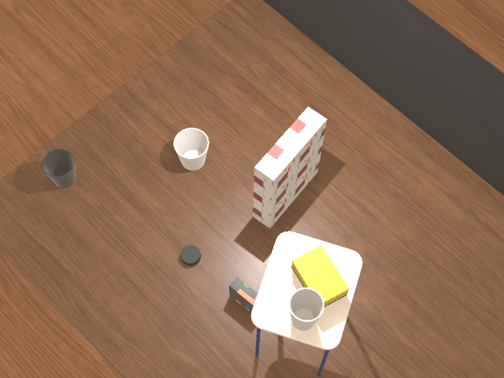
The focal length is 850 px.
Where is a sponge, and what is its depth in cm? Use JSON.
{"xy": [320, 275], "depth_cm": 170.6}
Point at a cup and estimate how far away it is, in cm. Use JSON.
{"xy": [191, 148], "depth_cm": 218.2}
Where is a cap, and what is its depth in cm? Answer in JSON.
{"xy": [190, 255], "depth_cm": 204.3}
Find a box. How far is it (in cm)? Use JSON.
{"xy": [242, 294], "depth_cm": 194.7}
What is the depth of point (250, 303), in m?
1.939
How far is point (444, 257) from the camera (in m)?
2.069
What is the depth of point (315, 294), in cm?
163.8
